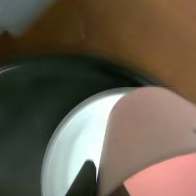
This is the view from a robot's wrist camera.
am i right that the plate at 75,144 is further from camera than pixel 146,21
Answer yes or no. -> no
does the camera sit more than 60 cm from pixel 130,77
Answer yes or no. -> no
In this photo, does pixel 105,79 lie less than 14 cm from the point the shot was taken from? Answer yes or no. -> no
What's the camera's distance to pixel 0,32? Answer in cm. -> around 23 cm
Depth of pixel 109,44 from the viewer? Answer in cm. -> around 25 cm
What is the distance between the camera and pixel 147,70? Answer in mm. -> around 249 mm
